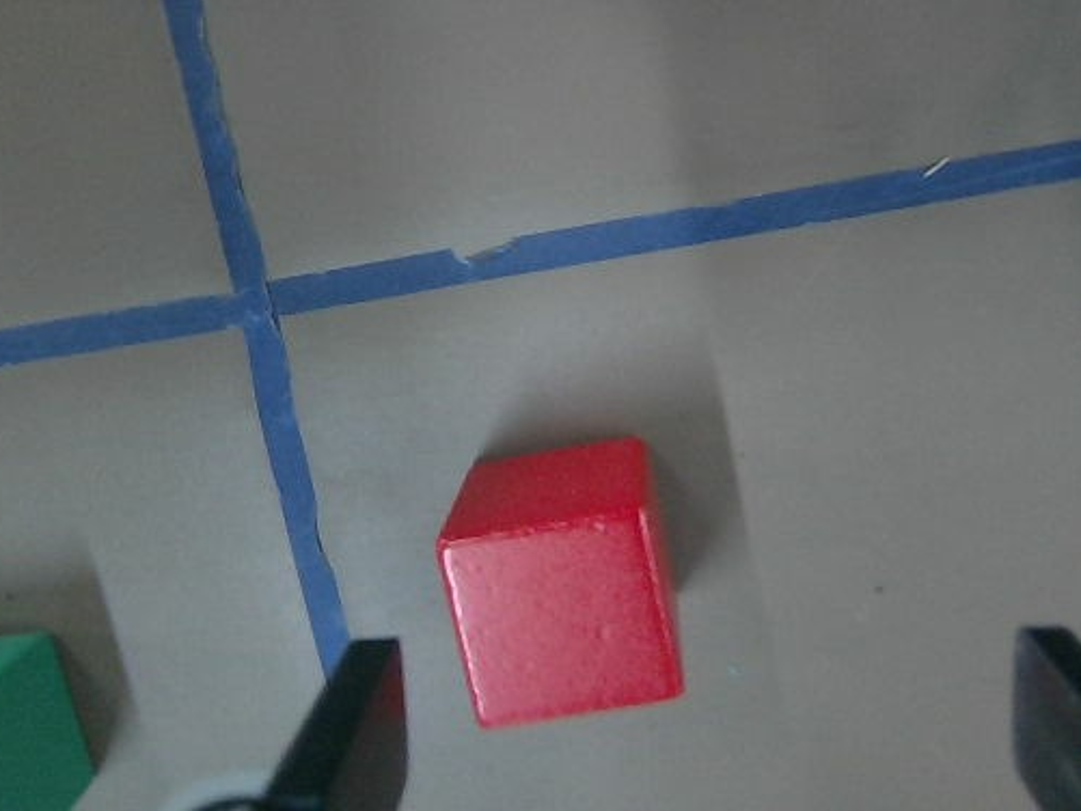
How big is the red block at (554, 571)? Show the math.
Physical size ≈ 6.4 cm
Edges: (535, 455), (578, 713)
Size in the image = √((578 − 535)² + (713 − 455)²) = 262 px
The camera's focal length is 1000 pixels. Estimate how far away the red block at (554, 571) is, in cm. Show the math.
Distance from the camera = focal length × physical size ÷ size in the image = 1000 × 6.4 ÷ 262 = 24.4 cm
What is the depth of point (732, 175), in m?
0.255
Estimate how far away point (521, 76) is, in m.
0.252
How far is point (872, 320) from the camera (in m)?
0.262
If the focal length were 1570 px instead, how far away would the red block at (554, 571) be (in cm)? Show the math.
Distance from the camera = focal length × physical size ÷ size in the image = 1570 × 6.4 ÷ 262 = 38.4 cm
